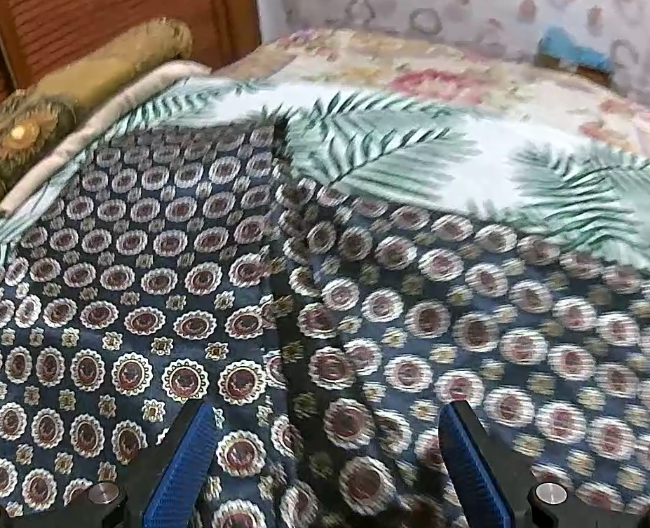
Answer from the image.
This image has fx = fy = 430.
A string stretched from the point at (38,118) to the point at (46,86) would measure 2.8 in.
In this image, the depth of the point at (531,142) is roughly 11.5 in.
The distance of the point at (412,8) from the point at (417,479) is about 79.5 in.
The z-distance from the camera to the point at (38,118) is 12.0 in.
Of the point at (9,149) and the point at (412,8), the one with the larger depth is the point at (412,8).
